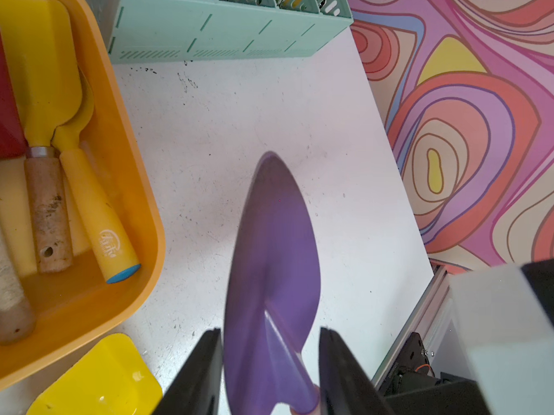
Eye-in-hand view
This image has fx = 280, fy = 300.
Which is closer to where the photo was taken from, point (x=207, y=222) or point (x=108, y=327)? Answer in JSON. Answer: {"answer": "point (x=108, y=327)"}
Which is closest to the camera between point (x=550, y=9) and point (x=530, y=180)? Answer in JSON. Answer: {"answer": "point (x=550, y=9)"}
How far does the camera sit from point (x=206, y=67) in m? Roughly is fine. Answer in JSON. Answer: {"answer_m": 0.33}
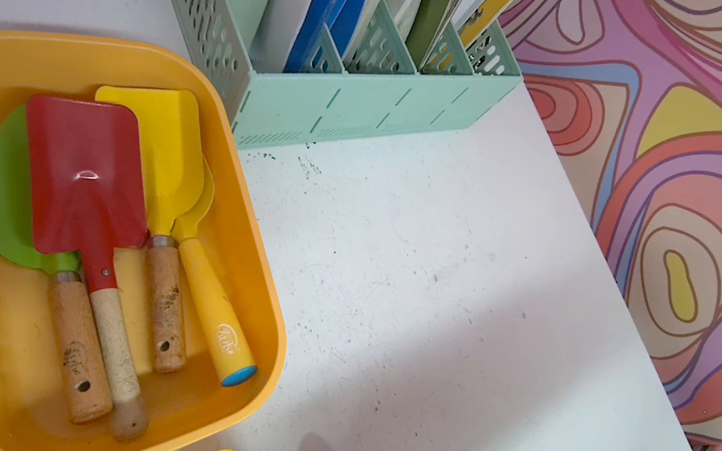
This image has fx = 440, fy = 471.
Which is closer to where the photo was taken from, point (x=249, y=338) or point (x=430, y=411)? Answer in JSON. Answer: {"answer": "point (x=249, y=338)"}
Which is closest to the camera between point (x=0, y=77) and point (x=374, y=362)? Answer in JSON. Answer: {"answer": "point (x=0, y=77)"}
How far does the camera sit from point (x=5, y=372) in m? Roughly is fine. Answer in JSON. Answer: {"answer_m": 0.24}
